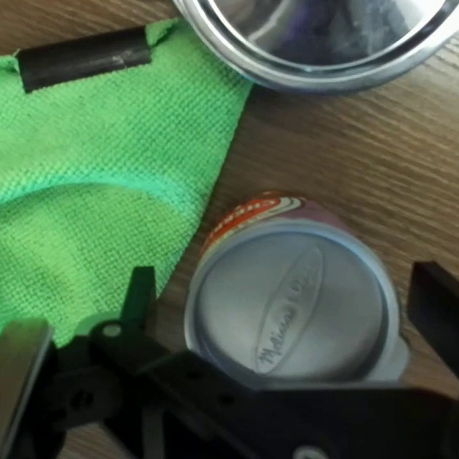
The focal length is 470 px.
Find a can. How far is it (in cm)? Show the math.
Location: (294, 311)
Edge pixels: (188, 293), (391, 283)
Size in the image = √((391 - 188)² + (293 - 283)²) = 203 px
Actual size ≈ 6.9 cm
Distance = focal length · actual size / size in the image = 470 · 6.9 / 203 = 16.0 cm
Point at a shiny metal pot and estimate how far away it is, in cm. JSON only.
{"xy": [305, 45], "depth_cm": 16.2}
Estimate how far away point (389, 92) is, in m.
0.187
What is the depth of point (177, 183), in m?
0.184
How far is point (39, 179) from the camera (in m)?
0.173
